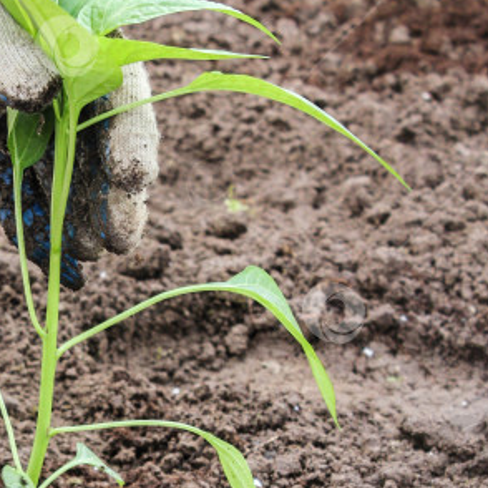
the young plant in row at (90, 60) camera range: 23.1 in
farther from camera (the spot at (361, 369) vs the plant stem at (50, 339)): the spot at (361, 369)
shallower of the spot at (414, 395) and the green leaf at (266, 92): the green leaf at (266, 92)
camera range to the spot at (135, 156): 26.2 in
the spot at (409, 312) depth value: 34.8 in
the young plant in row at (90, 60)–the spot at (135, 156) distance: 3.3 in
